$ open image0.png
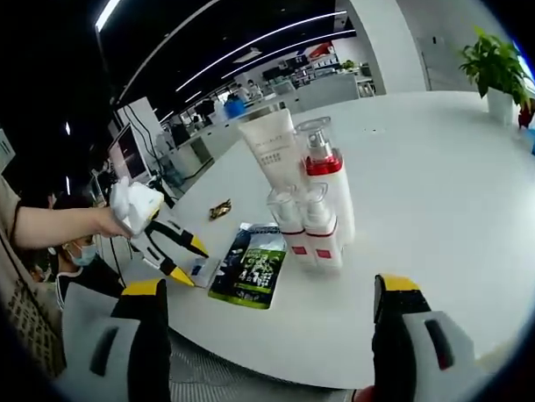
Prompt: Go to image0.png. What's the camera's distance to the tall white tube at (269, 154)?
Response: About 19 cm

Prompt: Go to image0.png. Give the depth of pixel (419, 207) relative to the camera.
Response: About 21 cm

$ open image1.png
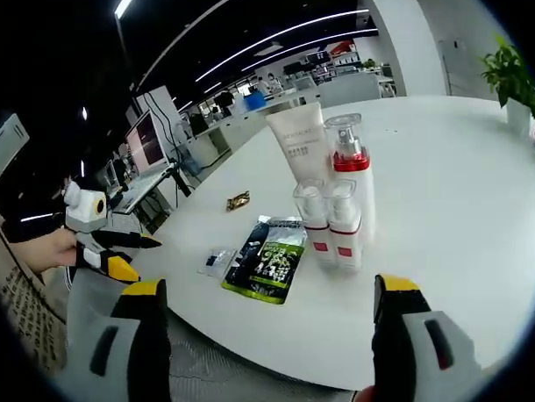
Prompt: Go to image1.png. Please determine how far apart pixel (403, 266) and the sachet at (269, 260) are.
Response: About 19 cm

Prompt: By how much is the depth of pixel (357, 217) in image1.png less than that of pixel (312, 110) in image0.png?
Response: 80 cm

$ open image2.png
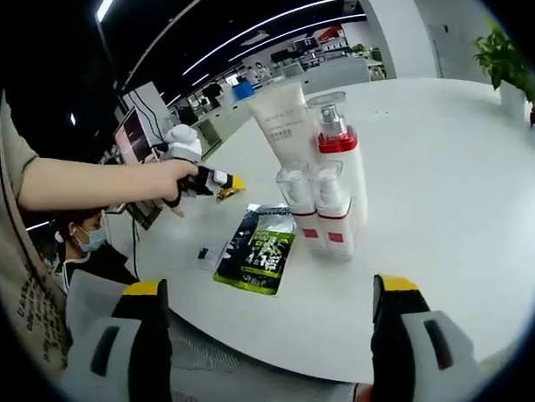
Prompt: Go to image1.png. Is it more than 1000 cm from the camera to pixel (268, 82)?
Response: Nope

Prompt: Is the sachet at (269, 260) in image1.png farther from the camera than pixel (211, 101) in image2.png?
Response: Nope

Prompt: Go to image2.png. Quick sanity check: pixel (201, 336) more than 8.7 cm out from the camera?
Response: Yep

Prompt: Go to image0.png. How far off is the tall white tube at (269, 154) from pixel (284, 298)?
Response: About 17 cm

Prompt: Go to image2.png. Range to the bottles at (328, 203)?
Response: About 14 cm

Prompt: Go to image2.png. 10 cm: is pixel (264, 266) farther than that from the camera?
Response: Yep

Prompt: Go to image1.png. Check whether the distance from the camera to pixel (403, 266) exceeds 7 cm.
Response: Yep

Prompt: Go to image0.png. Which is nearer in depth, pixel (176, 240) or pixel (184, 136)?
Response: Pixel (176, 240)

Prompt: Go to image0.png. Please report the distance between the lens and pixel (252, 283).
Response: About 24 cm

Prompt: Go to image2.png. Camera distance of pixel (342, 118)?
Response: About 14 cm

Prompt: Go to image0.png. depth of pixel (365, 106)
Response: About 69 cm

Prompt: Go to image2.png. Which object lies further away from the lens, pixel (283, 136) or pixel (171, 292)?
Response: Pixel (171, 292)

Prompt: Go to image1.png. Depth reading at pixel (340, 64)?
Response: About 351 cm

